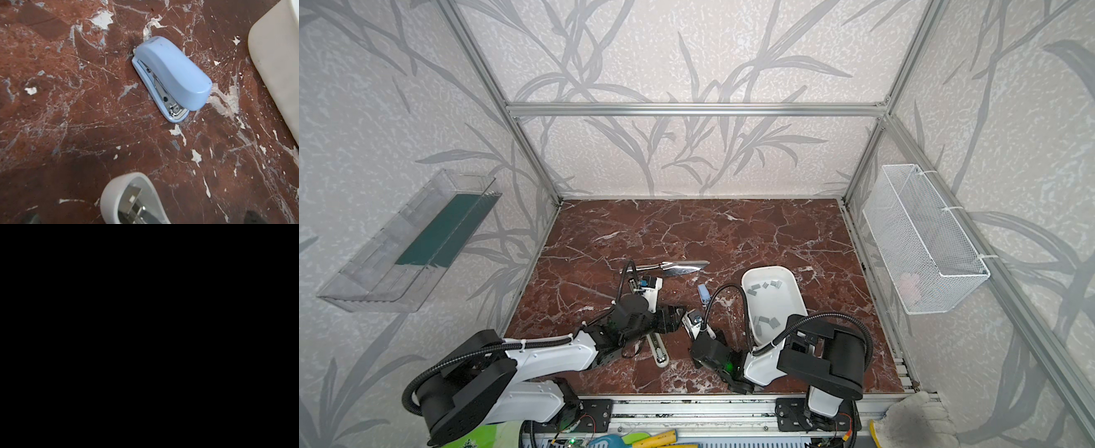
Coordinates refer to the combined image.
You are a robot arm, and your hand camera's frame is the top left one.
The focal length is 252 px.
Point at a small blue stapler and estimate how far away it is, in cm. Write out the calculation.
Pixel: (172, 77)
Opposite edges: (146, 40), (196, 110)
Span in the image = √((196 - 146)² + (110 - 40)²) = 86 px
Physical span ≈ 5.8 cm
Depth = focal length · physical span / span in the image = 252 · 5.8 / 86 = 17.0 cm
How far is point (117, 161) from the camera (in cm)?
16.4
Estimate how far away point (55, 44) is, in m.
0.173
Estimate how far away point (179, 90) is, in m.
0.172
